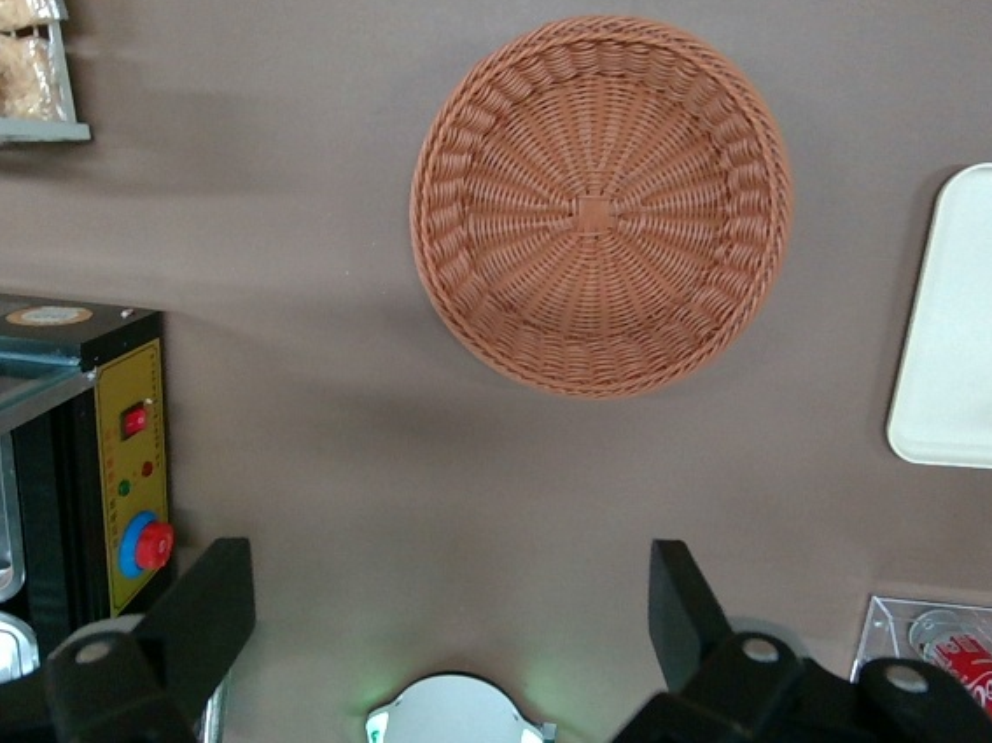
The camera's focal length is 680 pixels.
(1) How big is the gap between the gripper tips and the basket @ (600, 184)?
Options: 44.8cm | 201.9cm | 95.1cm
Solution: 44.8cm
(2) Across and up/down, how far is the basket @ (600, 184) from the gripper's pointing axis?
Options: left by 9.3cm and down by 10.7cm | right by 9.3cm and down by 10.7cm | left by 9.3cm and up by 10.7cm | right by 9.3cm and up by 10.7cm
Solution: right by 9.3cm and up by 10.7cm
